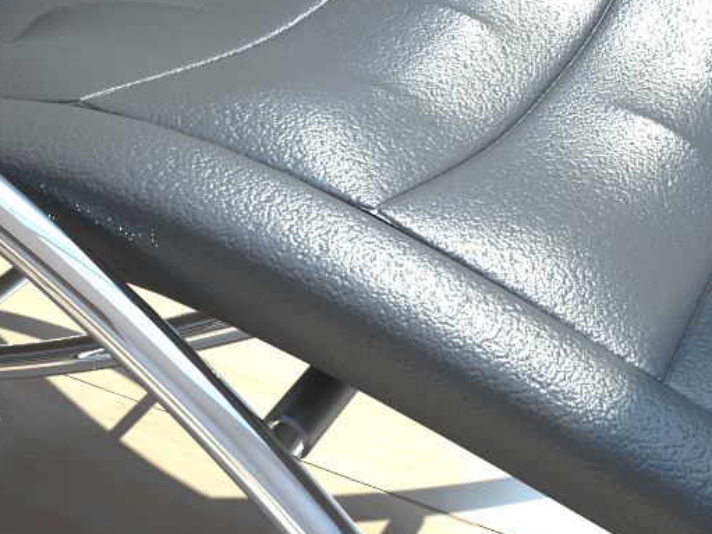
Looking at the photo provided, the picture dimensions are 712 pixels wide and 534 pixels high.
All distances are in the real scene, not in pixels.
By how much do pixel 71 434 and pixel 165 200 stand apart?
0.71 metres

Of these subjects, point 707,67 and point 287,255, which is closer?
point 287,255

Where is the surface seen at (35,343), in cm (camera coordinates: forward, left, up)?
(82, 21, -5)

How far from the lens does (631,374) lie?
655 mm

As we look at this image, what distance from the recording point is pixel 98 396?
1.36m

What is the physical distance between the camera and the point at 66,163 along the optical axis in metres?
0.68

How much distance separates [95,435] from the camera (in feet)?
4.29

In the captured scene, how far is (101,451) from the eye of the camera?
1287 millimetres

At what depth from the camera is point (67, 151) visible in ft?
2.25

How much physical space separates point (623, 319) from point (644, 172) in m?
0.17

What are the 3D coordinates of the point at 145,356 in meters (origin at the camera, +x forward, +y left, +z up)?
(0.64, 0.11, -0.05)

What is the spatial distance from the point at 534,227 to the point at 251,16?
32cm

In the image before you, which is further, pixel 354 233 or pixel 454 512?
pixel 454 512

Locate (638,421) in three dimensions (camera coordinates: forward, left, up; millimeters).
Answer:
(629, -143, -78)

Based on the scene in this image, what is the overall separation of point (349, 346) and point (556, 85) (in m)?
0.35

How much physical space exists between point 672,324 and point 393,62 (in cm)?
27

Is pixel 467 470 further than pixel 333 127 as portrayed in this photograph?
Yes

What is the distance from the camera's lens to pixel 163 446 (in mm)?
1289

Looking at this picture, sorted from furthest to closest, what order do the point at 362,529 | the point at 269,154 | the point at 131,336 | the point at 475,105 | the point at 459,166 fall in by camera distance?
the point at 362,529 > the point at 475,105 > the point at 459,166 > the point at 269,154 > the point at 131,336

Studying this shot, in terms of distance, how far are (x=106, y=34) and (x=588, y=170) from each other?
0.38 m

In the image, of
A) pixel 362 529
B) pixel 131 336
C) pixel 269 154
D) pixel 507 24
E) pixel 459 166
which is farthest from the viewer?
pixel 362 529

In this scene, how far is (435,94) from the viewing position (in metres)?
0.83

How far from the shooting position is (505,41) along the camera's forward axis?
91 cm
